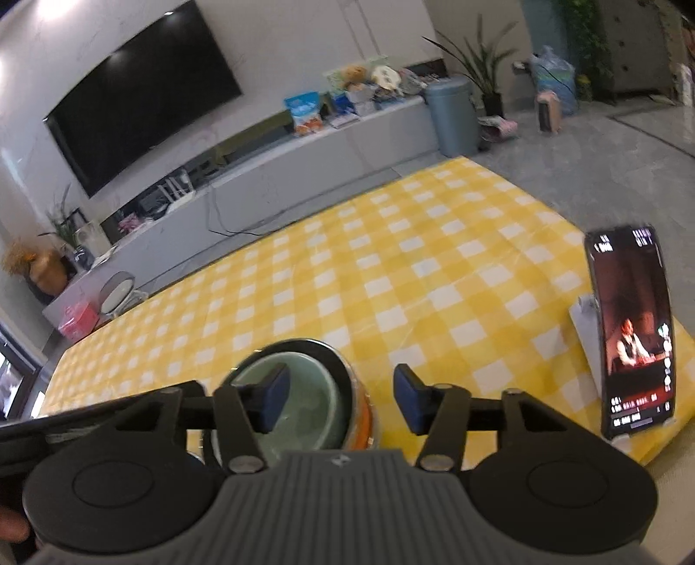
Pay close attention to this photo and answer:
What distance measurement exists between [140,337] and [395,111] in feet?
5.02

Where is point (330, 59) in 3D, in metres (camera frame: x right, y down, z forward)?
(-0.067, -1.279, 1.455)

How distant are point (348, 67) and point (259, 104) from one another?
53.9 cm

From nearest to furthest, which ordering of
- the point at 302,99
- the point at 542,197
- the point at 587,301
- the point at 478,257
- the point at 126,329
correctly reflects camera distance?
1. the point at 587,301
2. the point at 478,257
3. the point at 126,329
4. the point at 542,197
5. the point at 302,99

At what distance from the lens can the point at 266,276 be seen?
505 millimetres

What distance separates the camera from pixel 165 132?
144.7cm

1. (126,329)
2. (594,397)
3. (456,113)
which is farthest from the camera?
(456,113)

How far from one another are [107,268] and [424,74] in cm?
228.4

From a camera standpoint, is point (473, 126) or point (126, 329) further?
point (473, 126)

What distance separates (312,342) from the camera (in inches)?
8.94

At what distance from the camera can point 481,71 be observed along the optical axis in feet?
4.64

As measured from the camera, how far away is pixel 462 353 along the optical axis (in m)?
0.28

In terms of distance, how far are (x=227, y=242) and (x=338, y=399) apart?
5.493ft

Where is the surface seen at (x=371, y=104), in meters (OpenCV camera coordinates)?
(0.155, -1.006, 1.534)

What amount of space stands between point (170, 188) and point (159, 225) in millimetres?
256

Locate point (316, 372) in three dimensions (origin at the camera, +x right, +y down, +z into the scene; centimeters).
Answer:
(-1.6, 4.8, 19.4)

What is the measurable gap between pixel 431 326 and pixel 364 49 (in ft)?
5.85

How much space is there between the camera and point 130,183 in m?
1.65

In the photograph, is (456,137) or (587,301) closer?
(587,301)

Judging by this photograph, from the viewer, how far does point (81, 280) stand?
1684 millimetres

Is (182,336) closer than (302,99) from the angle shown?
Yes

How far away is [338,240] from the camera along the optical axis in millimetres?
500

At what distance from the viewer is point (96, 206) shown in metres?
1.67
